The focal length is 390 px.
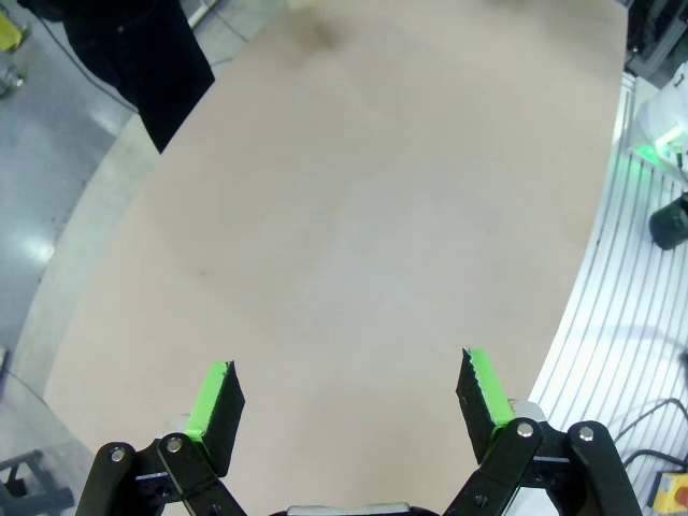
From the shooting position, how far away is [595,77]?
0.511 m

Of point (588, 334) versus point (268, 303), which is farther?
point (588, 334)

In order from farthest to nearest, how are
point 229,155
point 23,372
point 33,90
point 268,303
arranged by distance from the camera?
point 33,90, point 23,372, point 229,155, point 268,303

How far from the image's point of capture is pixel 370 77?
54.1 cm

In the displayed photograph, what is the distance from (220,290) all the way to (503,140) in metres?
0.435

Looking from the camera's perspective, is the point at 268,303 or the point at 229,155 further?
the point at 229,155

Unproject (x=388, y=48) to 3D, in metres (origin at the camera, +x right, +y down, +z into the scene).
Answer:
(0.071, -0.341, 0.553)

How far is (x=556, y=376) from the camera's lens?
0.552 meters

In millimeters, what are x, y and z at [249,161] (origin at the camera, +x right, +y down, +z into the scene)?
(-132, -144, 526)

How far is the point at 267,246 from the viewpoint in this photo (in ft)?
1.617

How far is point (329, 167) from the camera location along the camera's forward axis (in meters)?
0.511

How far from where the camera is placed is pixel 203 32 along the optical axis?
1.745 meters

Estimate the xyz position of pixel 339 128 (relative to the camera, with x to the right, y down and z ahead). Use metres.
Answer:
(-0.007, -0.189, 0.524)

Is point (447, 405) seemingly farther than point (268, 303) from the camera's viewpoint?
No

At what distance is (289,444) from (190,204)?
0.348m

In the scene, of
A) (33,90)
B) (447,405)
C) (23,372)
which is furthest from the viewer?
(33,90)

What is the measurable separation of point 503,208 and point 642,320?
0.384 m

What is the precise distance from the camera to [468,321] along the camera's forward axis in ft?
1.464

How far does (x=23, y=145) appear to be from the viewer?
181.9 cm

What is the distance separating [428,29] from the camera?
55.7cm

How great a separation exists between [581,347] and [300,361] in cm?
45.9

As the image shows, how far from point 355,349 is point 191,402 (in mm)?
222

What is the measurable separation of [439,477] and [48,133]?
2586 millimetres
